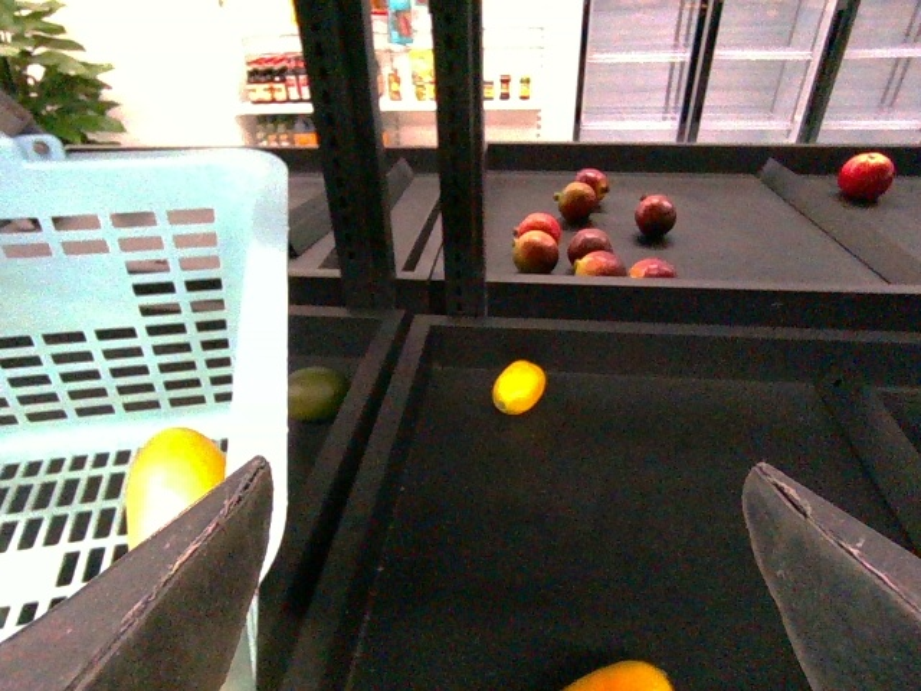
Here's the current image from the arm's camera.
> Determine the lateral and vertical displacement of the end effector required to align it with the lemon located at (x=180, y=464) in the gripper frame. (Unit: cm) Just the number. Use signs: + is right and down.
[-15.7, 13.3]
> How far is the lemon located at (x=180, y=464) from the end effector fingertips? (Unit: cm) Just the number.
25.7
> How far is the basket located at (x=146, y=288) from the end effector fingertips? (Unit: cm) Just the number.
34.0
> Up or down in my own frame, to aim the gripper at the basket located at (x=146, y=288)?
down
